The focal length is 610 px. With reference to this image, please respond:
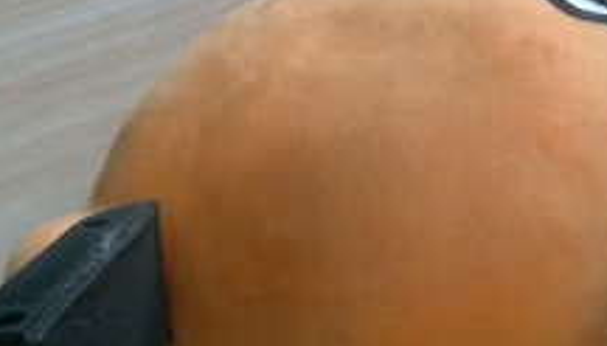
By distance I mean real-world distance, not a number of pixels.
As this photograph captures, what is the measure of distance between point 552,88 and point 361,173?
30 mm

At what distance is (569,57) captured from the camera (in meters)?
0.088

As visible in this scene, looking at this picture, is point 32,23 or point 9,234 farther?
point 32,23

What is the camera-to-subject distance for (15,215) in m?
0.196

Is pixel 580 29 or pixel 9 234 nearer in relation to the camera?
pixel 580 29

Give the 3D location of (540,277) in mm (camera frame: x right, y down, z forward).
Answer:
(32, 14, 79)

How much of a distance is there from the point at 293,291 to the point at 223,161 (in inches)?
0.89

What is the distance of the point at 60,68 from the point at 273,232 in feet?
0.558

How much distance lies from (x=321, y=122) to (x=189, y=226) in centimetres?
2.5

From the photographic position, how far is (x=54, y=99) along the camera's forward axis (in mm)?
221

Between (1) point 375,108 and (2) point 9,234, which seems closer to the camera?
(1) point 375,108

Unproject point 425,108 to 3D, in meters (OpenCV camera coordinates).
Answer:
(0.017, -0.009, 0.087)

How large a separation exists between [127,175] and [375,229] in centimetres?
4.4

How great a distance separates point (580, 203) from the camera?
0.268 feet

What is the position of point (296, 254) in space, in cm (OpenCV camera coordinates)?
(-0.1, 1.1, 8.4)

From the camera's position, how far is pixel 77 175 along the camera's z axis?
20.3cm

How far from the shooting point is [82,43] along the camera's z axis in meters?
0.234

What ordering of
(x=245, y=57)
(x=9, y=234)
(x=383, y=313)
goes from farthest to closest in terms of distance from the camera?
1. (x=9, y=234)
2. (x=245, y=57)
3. (x=383, y=313)

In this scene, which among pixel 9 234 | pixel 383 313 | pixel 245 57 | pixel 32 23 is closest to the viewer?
pixel 383 313

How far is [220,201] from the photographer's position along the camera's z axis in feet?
0.299

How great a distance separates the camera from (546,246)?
0.080 meters

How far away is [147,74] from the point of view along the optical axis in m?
0.224
